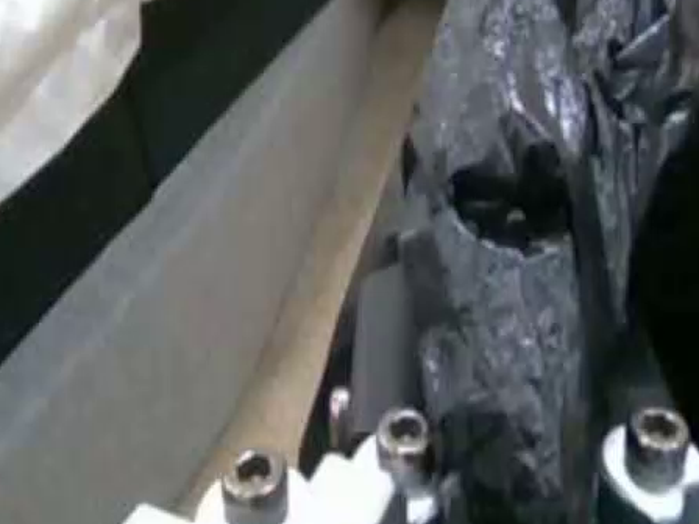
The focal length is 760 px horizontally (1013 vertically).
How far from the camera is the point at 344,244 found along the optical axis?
881mm

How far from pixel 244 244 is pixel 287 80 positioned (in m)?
0.14

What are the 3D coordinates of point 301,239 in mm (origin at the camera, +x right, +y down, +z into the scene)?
(-49, -19, 827)

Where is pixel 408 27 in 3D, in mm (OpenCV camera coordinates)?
(99, -292, 1255)

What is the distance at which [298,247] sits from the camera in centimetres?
82.3

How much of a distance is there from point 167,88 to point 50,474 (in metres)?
0.23

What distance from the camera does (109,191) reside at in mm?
567

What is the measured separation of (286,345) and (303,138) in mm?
167

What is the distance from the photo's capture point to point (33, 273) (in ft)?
1.67

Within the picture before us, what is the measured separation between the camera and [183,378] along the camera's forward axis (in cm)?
64.2

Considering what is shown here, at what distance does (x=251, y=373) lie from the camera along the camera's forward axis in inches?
29.48

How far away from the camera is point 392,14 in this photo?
1296mm

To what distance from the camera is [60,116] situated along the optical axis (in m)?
0.46

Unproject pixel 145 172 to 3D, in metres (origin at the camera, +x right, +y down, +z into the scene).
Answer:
(-0.156, -0.052, 0.603)

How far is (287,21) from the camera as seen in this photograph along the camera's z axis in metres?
0.78

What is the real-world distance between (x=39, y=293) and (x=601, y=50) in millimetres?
468
